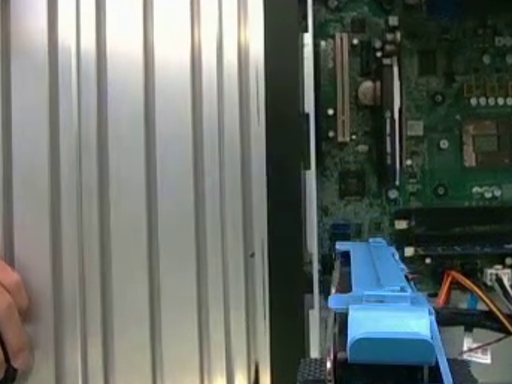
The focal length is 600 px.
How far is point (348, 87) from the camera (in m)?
0.473
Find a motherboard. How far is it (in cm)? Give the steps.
Position in the image: (461, 136)
Endpoints: (460, 18), (460, 269)
Apparent size = 269 − 18 = 251 px
True size ≈ 20.2 cm
Depth = focal length × true size / apparent size = 600 × 20.2 / 251 = 48.3 cm
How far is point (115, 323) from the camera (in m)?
0.487
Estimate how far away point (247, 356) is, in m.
0.489
